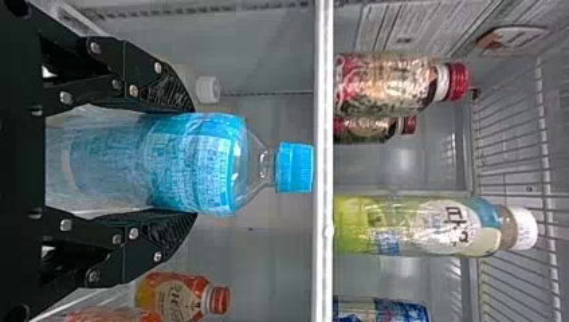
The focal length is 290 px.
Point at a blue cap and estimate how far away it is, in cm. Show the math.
Position in the image: (295, 156)
Edge pixels: (294, 144), (294, 192)
Apparent size = 192 − 144 = 48 px
Physical size ≈ 3.0 cm
Depth = focal length × physical size / apparent size = 290 × 3.0 / 48 = 18.1 cm
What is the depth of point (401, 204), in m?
0.263
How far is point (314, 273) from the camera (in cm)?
23.0
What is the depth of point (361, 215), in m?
0.260
